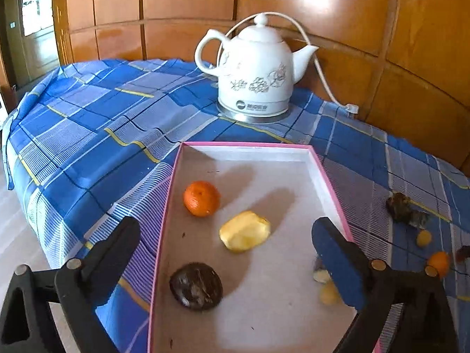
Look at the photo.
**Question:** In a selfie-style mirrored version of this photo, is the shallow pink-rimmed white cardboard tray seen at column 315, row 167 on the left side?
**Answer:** yes

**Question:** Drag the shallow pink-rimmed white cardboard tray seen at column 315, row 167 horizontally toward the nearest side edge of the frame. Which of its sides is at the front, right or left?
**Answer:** right

